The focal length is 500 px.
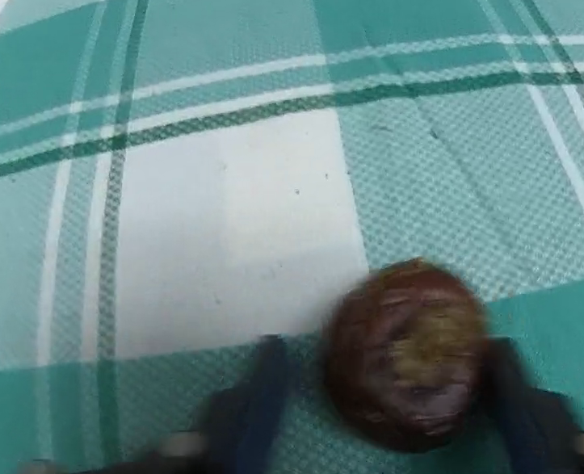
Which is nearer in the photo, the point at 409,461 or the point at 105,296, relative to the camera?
the point at 409,461

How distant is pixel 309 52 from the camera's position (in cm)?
18.1

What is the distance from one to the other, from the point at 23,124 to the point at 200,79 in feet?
0.267

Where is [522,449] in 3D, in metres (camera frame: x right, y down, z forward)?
(0.042, 0.041, 0.081)

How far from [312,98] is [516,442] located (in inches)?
5.06

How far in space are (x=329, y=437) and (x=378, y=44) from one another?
140 mm

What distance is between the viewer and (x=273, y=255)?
0.144 m

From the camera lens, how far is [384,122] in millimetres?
161

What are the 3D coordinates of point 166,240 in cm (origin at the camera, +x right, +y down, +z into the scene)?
(-3.9, 0.1, 15.1)

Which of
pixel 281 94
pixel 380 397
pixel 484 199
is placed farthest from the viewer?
pixel 281 94

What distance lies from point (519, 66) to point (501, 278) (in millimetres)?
89

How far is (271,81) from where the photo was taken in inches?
6.94

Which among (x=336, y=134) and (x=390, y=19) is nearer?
(x=336, y=134)

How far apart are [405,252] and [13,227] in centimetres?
13.7

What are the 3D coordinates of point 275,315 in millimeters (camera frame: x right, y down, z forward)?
(-5, 21, 135)

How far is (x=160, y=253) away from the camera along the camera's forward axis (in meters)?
0.150

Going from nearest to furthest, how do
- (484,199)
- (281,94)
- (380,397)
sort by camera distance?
(380,397) → (484,199) → (281,94)

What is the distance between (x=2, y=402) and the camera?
133 mm

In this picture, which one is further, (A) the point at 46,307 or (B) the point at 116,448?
(A) the point at 46,307

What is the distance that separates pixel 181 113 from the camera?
6.91 inches

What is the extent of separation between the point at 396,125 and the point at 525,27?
8.1 cm

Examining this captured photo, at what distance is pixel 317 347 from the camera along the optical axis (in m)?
0.130

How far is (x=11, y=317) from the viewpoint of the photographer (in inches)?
5.76
